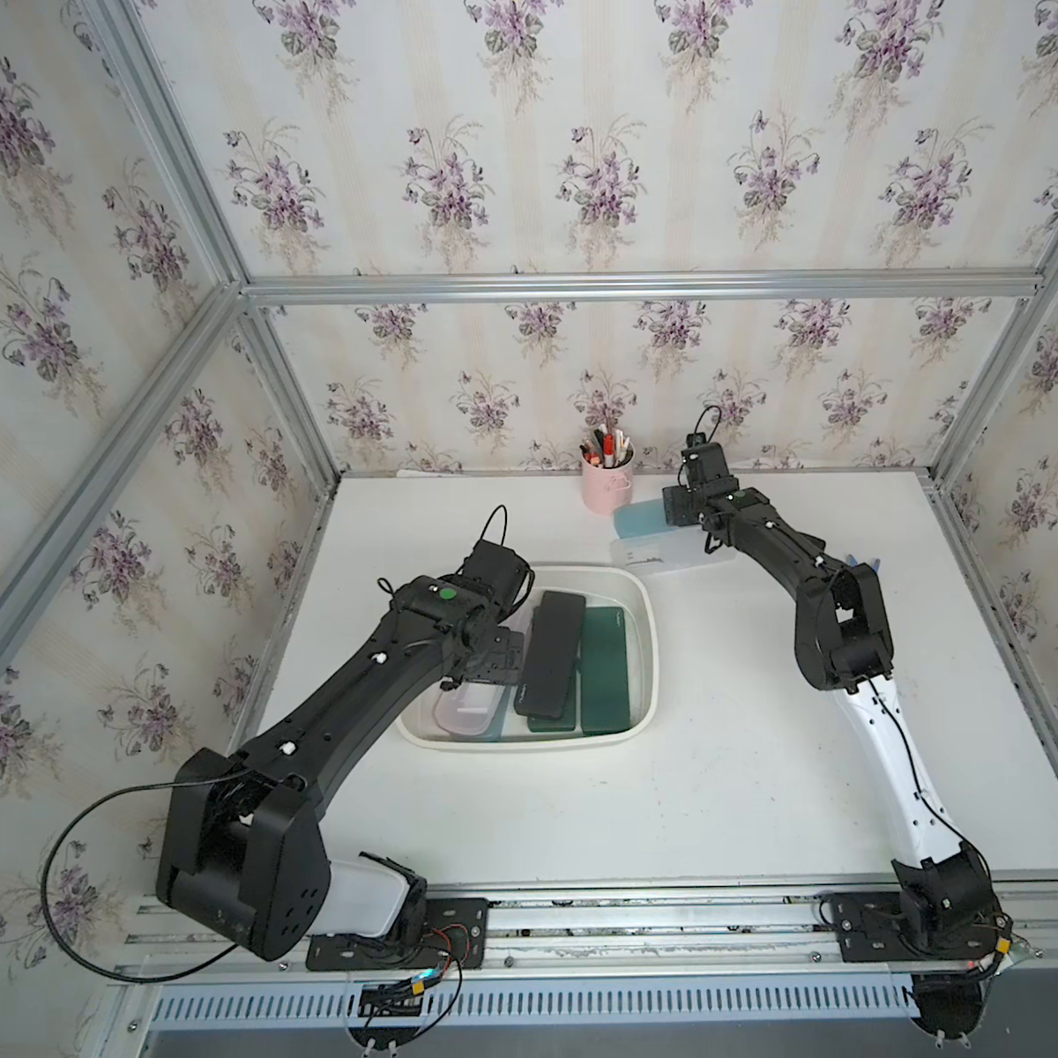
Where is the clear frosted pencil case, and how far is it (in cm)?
(464, 711), 87.0 cm
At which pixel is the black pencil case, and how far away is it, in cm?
(551, 645), 96.1 cm
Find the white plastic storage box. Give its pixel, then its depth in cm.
(588, 634), 99.3 cm
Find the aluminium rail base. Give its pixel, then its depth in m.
(580, 955), 0.735 m
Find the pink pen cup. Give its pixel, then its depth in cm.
(605, 489), 111.6 cm
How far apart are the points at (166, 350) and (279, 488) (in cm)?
32.3
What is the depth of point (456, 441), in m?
1.21
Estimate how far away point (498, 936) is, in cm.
75.6
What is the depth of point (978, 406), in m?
1.14
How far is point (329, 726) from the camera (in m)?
0.47
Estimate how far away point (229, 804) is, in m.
0.44
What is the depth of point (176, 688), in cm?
82.5
